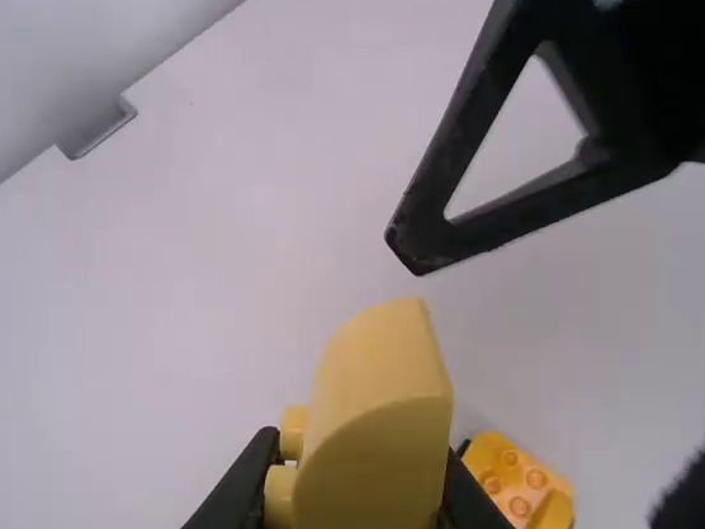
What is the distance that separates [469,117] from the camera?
112 mm

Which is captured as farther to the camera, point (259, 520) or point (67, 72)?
point (67, 72)

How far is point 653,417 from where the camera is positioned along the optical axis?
0.884 feet

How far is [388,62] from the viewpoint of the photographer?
0.395m

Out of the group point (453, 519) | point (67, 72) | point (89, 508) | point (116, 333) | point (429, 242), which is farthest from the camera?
point (67, 72)

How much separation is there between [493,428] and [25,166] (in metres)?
0.397

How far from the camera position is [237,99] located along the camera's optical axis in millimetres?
396

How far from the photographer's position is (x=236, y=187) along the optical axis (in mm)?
360

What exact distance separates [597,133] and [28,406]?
344 millimetres

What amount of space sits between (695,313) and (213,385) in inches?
11.43

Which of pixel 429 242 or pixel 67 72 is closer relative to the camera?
pixel 429 242

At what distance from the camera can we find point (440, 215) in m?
0.119

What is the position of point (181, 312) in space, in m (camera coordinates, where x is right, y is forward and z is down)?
(-0.112, 0.323, 0.032)

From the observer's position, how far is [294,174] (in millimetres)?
359

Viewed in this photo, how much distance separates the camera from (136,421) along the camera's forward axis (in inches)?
11.62

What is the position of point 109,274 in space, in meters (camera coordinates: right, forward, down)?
(-0.169, 0.340, 0.007)

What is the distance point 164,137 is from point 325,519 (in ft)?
1.252
